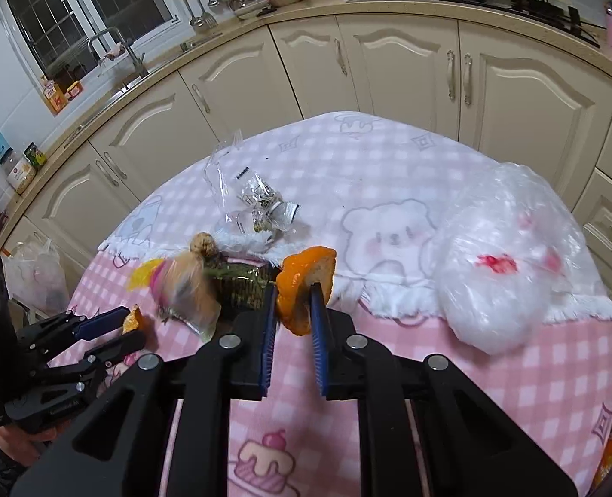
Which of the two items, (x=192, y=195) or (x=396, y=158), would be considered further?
(x=192, y=195)

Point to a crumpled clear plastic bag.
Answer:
(515, 257)

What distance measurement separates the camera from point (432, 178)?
0.646 ft

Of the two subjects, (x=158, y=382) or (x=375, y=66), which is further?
(x=375, y=66)

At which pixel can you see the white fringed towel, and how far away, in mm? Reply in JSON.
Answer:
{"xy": [390, 235], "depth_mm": 182}

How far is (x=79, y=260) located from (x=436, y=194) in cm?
131.2

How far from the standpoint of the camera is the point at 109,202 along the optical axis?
85.4 cm

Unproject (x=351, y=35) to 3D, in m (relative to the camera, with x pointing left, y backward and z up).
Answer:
(-0.152, -0.613, 0.649)

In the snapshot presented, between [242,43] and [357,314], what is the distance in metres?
1.127

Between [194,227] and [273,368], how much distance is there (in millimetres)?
162

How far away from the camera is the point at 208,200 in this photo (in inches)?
10.47

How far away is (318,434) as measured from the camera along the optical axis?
0.411 feet

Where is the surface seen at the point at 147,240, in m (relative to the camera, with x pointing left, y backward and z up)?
(0.178, -0.261, 0.006)

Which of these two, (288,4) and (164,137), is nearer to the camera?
(164,137)

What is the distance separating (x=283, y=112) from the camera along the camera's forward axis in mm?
1141

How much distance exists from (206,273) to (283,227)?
0.064 metres

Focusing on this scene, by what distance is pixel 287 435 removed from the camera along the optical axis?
0.129m

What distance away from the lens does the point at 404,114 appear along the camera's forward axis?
73.2 centimetres

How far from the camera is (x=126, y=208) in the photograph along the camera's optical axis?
3.016 ft
